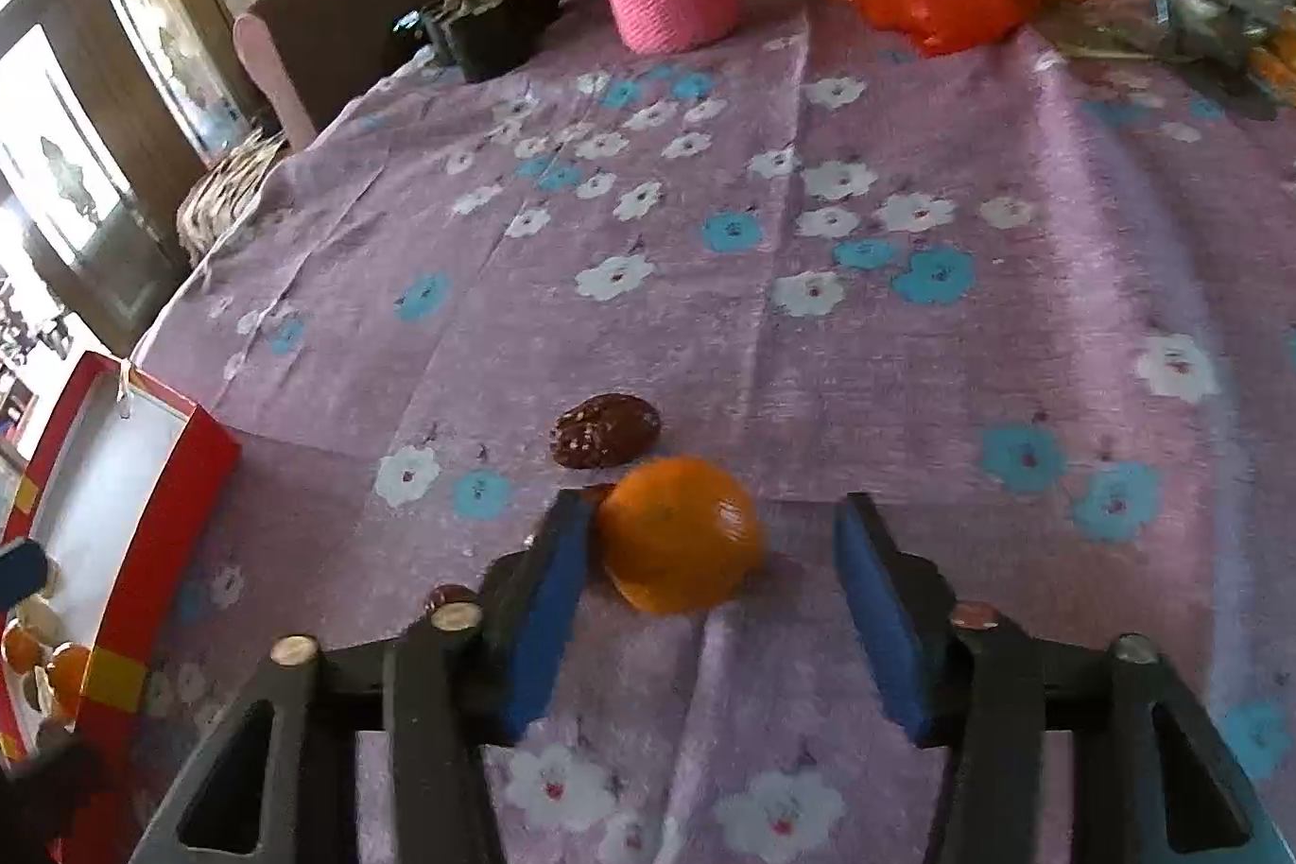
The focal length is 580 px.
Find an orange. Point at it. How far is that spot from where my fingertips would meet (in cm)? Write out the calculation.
Where the fingertips would meet: pixel (716, 515), depth ≈ 12.9 cm
Orange: pixel (677, 529), depth ≈ 11.4 cm
Forward = object depth − fingertip depth = 11.4 − 12.9 = -1.5 cm
Right of the fingertips ≈ -0.8 cm
Down from the fingertips ≈ -0.1 cm
Total distance = √(forward² + right² + down²) = √((-1.5)² + (-0.8)² + (-0.1)²) = 1.7 cm
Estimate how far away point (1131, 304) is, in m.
0.13
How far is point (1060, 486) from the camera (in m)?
0.12
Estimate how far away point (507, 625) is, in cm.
7.3
